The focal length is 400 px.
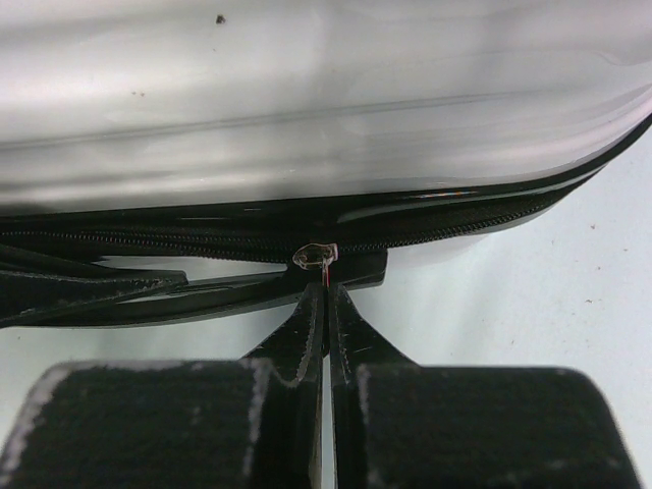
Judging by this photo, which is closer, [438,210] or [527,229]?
[438,210]

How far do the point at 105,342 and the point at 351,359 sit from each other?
0.239 meters

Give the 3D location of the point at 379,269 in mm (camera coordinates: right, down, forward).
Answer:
(22, 12, 183)

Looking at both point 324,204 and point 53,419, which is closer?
point 53,419

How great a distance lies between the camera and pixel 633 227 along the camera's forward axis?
271 millimetres

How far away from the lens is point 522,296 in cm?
26.2

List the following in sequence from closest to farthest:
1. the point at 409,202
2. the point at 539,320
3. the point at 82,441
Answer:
1. the point at 82,441
2. the point at 409,202
3. the point at 539,320

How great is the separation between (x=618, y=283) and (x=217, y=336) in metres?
0.266

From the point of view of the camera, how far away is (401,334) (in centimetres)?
25.9

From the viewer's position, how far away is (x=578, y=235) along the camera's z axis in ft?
0.887

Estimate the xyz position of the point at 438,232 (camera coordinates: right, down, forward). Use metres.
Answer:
(0.043, -0.004, 0.159)

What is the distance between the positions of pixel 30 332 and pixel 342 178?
0.250m

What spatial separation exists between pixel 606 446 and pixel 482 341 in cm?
24.2

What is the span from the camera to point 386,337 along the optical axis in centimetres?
25.8

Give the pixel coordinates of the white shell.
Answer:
(306, 92)

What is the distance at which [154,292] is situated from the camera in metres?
0.153

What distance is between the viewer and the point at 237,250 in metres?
0.158

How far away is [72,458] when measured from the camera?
0.030 meters
